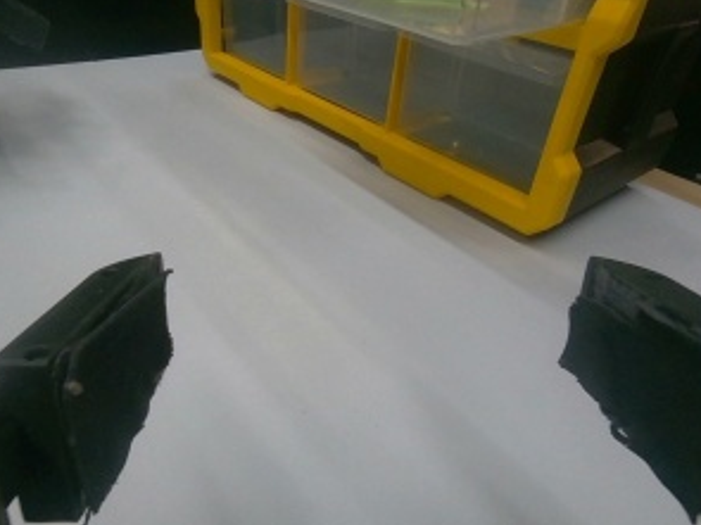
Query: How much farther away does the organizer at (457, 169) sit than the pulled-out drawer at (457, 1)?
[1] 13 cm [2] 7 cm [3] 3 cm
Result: 1
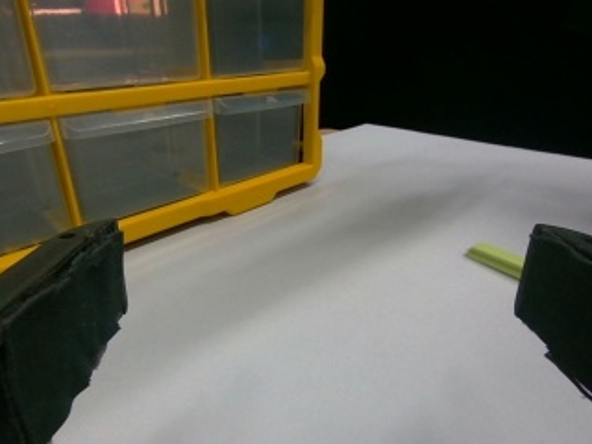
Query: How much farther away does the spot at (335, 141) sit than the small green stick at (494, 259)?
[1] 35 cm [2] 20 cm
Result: 1
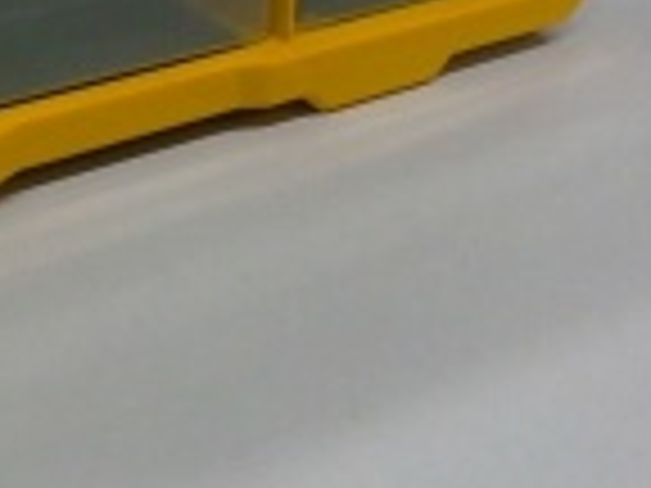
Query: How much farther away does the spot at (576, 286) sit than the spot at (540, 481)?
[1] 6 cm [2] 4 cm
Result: 1
